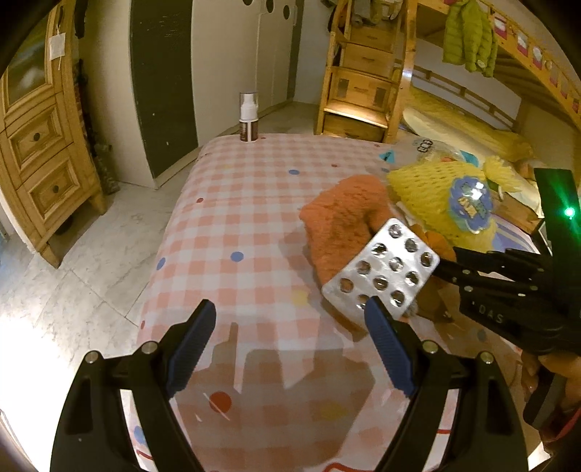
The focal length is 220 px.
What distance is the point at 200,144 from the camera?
3.843 ft

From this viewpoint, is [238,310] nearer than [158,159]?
Yes

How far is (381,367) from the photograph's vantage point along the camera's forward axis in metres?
0.135

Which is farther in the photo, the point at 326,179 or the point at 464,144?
the point at 464,144

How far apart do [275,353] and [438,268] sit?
146 millimetres

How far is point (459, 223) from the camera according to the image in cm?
18.8

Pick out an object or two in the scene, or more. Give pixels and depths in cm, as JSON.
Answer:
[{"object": "white-capped brown spray bottle", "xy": [248, 116], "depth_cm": 33.2}]

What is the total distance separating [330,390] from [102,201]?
120.0 cm

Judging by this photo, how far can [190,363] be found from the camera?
0.250ft

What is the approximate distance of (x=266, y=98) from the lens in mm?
1707

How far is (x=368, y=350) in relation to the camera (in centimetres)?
14.4

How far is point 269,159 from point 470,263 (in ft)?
0.978

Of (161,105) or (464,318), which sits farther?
(161,105)

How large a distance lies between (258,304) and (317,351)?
57mm

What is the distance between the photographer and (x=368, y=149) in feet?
1.301

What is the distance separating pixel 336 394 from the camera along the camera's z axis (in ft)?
0.399

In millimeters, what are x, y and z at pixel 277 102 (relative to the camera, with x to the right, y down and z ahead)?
(-121, -1478, 1959)

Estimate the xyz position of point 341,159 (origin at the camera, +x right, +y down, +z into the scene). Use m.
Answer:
(0.086, -0.142, 0.345)
